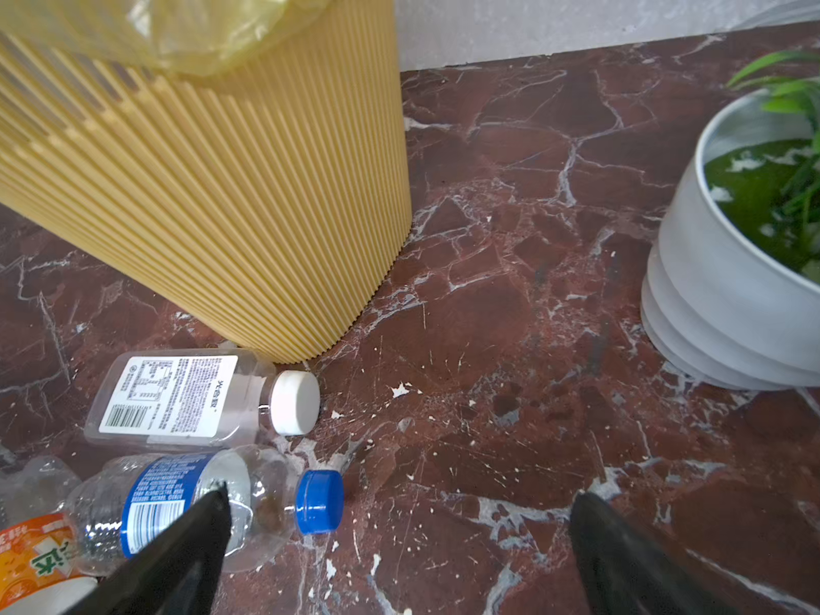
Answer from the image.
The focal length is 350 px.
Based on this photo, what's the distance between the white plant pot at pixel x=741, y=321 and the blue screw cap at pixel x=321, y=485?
Roughly 218 millimetres.
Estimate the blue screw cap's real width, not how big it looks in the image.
Roughly 27 millimetres.
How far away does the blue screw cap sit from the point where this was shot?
Roughly 194 millimetres.
